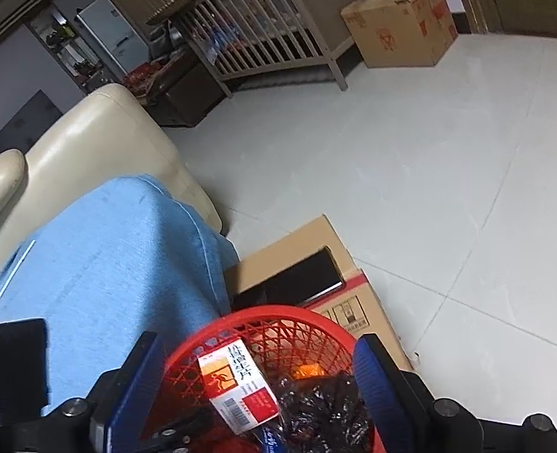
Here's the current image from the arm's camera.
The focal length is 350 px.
<question>I want to know how far the spot at pixel (437,334) is from the camera. I need it in feet.</question>
<answer>2.4</answer>
<question>Is the separation between the spot at pixel (100,440) and the camera under 0.09 ft? (yes/no)</question>
<answer>no</answer>
<question>Can you measure the spot at pixel (238,46) to the spot at pixel (68,94) in feet?</question>
<answer>10.4</answer>
<question>What distance is the spot at pixel (238,46) from the camera at in feet?</question>
<answer>6.8</answer>
<question>From the camera, how far is the spot at pixel (232,47) in feet?</question>
<answer>7.0</answer>
